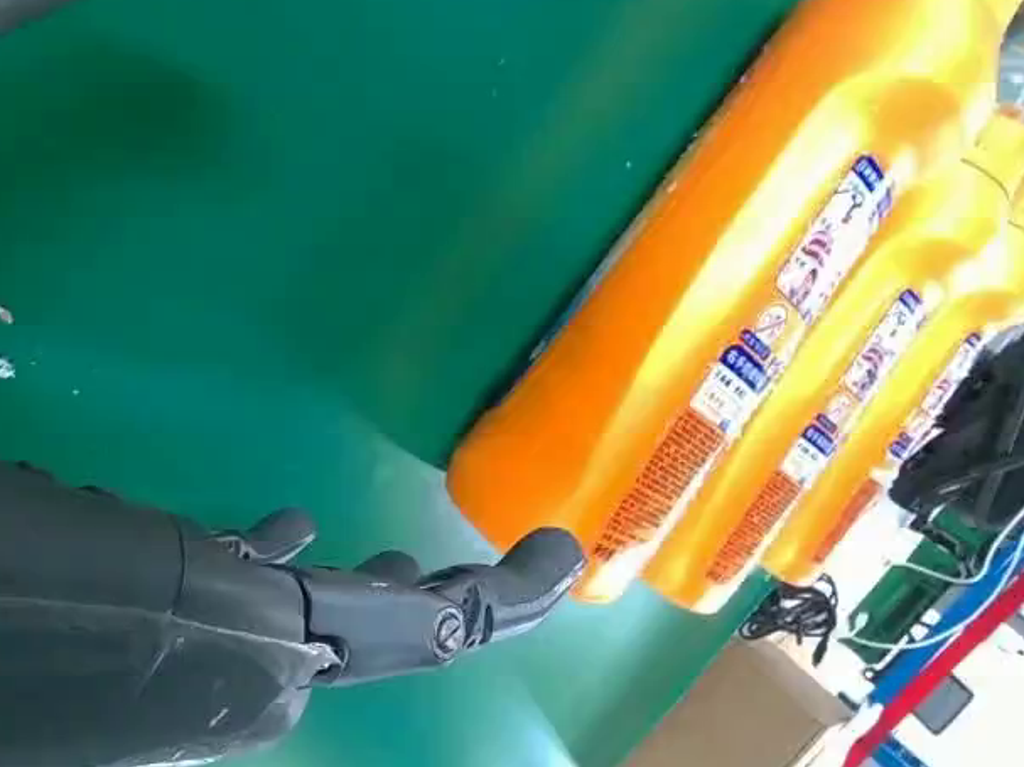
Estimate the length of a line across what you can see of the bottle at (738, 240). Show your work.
Actual span ≈ 7.0 cm
Endpoints: (663, 182), (823, 306)
Apparent span = √((823 - 663)² + (306 - 182)²) = 202 px
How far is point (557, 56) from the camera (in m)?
0.21
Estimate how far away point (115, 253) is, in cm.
17.0
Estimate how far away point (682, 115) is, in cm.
26.3
